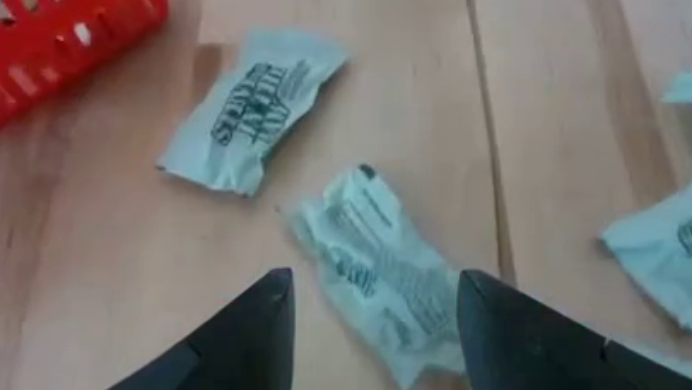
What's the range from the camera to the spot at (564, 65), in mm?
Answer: roughly 160 mm
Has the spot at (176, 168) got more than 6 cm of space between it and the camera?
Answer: yes
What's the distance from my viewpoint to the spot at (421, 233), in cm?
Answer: roughly 13.8 cm
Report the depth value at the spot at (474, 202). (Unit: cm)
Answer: roughly 14.2 cm
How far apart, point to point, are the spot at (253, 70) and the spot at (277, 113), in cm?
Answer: roughly 1.8 cm
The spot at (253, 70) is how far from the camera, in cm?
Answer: roughly 16.1 cm
